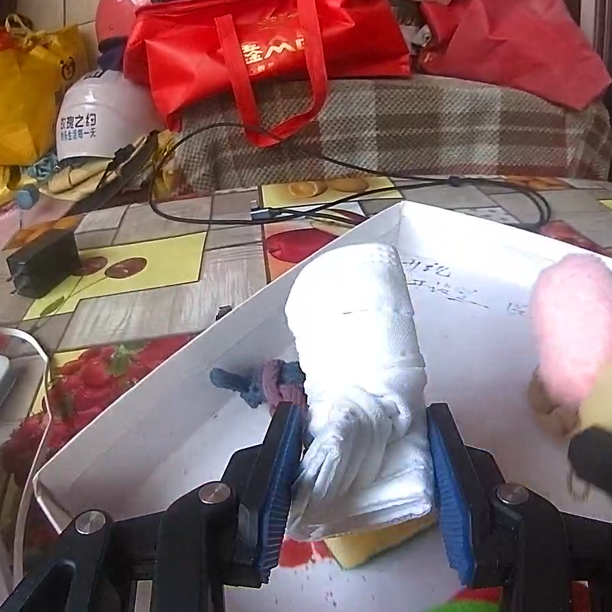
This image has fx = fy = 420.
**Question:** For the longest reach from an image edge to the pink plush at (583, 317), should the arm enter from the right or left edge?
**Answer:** left

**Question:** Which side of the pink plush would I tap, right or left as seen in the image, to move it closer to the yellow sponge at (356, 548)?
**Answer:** right

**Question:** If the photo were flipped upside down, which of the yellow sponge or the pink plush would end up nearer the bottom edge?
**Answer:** the pink plush

